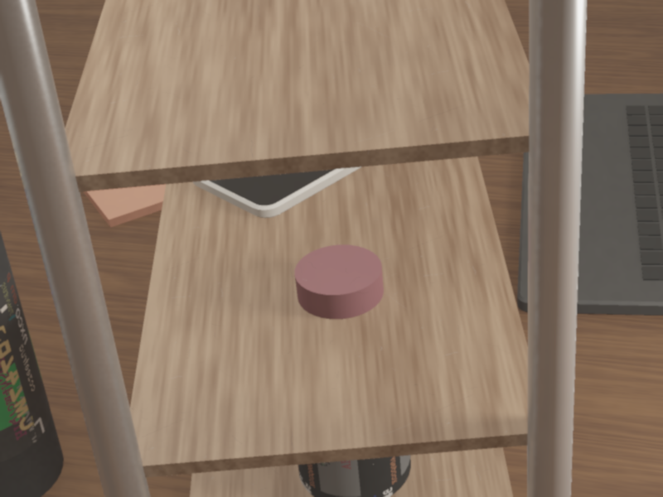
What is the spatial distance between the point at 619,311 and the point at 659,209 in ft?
0.412

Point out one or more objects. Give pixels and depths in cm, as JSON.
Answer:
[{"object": "cap", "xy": [339, 282], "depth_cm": 62.2}]

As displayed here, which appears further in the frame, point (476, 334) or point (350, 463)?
point (350, 463)

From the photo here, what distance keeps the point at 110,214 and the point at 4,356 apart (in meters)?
0.327

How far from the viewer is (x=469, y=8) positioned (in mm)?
561

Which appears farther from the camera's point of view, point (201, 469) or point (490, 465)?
point (490, 465)

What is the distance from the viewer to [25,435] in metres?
0.730

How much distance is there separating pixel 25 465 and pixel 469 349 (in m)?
0.301

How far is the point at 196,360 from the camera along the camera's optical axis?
604mm

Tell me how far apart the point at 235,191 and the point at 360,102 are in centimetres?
23.8

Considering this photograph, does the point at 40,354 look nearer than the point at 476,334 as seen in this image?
No

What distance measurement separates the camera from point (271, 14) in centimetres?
57.5

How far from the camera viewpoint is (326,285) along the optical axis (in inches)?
24.44

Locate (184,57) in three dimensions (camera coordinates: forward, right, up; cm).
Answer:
(54.3, -6.5, 8.4)

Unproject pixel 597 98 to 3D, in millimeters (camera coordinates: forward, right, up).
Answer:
(1102, 238, 135)

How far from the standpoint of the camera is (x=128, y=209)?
3.344 feet

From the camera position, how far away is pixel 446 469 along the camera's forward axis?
0.737m

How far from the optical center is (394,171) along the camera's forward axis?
73.9 cm
